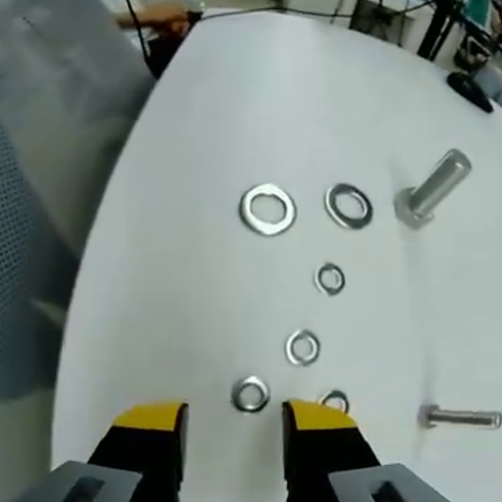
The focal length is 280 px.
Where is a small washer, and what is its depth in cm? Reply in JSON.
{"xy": [250, 394], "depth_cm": 13.5}
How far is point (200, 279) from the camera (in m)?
0.154
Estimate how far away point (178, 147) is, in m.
0.186
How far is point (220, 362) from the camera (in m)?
0.140
